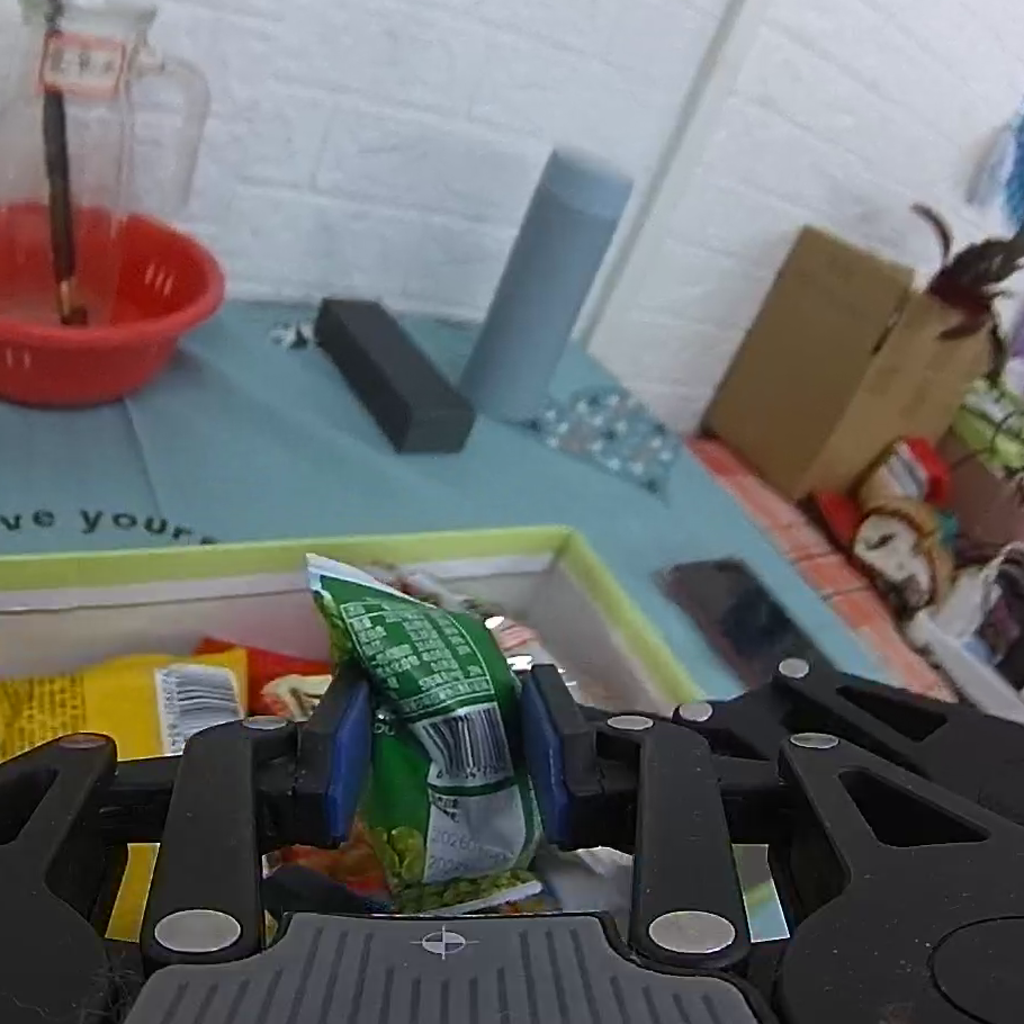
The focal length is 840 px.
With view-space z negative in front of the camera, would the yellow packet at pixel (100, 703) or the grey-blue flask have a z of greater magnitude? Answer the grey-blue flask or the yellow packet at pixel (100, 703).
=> The grey-blue flask
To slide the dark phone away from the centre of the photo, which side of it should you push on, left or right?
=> Left
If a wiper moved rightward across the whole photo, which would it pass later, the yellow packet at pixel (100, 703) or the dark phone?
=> The dark phone
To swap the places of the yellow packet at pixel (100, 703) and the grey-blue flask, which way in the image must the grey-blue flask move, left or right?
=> Left
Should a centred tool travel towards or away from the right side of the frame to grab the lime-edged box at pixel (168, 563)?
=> Away from
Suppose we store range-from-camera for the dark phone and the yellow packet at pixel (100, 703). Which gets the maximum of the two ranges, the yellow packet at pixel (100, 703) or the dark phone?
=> The dark phone
